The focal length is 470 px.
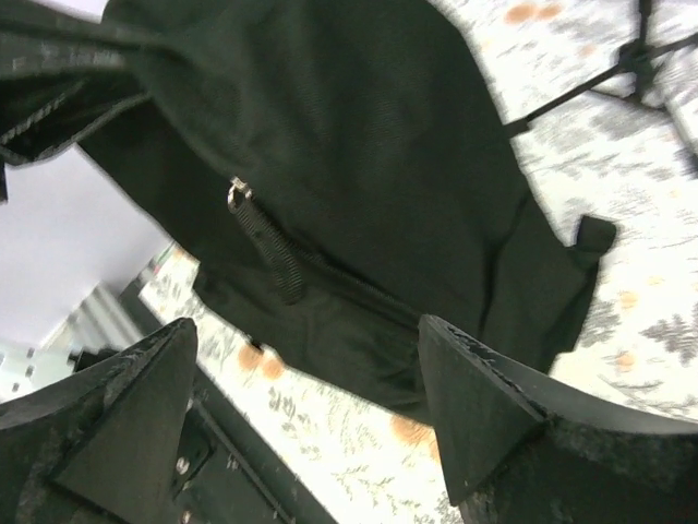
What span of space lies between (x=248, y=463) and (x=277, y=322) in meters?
0.225

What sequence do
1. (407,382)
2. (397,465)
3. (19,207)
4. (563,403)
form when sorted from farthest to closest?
1. (19,207)
2. (397,465)
3. (407,382)
4. (563,403)

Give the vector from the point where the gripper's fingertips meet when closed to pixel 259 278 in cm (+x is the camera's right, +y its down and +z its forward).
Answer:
(-5.9, -0.6, 22.9)

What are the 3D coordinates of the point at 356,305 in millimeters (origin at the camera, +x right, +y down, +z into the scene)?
(4, 29, 323)

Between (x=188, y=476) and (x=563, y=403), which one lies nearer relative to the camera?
(x=563, y=403)

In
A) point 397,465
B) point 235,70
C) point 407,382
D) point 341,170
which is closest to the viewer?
point 235,70

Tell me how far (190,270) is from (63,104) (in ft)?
1.729

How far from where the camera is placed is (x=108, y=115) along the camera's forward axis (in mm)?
202

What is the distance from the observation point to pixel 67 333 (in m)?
0.738

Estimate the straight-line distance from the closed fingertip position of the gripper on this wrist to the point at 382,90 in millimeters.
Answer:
106

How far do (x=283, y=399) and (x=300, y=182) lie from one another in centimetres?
39.3

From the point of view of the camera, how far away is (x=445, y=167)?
22.9cm

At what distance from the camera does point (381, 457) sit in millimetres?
450

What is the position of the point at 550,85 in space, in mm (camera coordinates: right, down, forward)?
(248, -218, 606)

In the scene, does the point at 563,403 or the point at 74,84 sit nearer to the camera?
the point at 563,403

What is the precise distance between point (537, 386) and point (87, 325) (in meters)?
0.789

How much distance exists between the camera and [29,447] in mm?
56

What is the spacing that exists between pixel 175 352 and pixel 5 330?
77.3cm

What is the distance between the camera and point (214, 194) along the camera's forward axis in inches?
13.37

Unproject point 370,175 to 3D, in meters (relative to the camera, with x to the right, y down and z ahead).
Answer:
(0.009, -0.036, 0.200)

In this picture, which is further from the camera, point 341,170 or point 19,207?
point 19,207

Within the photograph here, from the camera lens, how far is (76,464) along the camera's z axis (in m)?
0.068

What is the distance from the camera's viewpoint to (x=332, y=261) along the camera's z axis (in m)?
0.203

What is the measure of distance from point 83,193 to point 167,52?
2.021 feet

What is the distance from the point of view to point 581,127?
21.92 inches

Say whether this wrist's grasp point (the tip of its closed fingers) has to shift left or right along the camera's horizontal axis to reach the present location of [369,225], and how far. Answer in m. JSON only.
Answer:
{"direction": "right", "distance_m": 0.022}

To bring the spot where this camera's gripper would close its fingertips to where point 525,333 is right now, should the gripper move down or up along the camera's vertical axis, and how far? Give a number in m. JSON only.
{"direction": "down", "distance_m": 0.032}
